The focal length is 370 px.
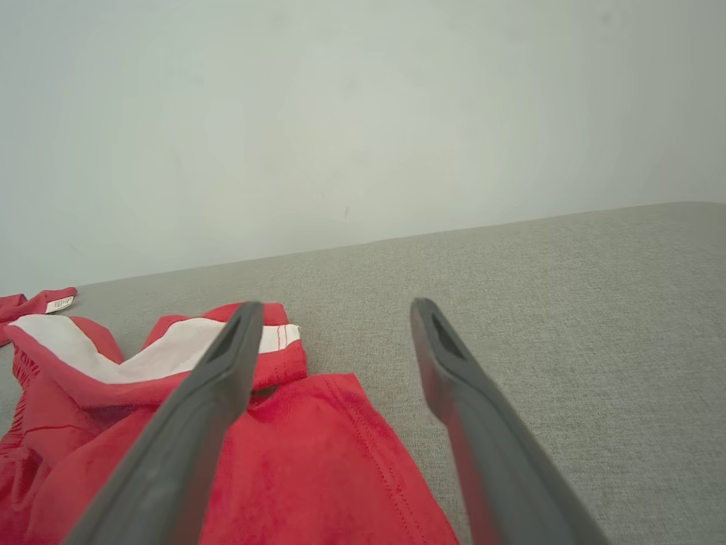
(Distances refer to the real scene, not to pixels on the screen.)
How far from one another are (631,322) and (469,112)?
0.405 m

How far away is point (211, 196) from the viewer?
659 mm

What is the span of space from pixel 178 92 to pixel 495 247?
0.540 meters

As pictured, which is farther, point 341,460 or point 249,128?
point 249,128

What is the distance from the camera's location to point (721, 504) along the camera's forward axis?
0.148 metres

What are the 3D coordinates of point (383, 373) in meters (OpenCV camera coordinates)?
(0.014, 0.069, 0.249)

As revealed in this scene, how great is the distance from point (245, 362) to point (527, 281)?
0.285 m

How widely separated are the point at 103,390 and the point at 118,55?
0.590m

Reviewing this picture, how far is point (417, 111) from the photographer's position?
0.564m

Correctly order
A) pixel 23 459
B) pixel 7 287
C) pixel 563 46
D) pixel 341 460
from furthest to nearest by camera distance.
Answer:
pixel 7 287 → pixel 563 46 → pixel 23 459 → pixel 341 460

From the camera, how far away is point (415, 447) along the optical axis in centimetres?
19.7

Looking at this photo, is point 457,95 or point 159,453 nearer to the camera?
point 159,453

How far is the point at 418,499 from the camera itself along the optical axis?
0.551 feet

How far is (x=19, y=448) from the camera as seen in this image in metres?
0.217

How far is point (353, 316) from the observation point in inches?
12.34

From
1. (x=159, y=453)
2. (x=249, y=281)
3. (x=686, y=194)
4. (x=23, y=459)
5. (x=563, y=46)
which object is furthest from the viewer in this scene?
(x=686, y=194)

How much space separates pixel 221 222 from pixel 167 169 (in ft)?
0.409

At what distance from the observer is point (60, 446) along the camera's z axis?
20.5 cm

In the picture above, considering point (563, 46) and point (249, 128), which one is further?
point (249, 128)

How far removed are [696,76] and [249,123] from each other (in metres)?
0.633

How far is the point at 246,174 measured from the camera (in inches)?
24.98

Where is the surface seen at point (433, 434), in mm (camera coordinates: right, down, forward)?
(40, 91, 202)

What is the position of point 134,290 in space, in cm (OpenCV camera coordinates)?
(-30.5, 2.3, 48.2)
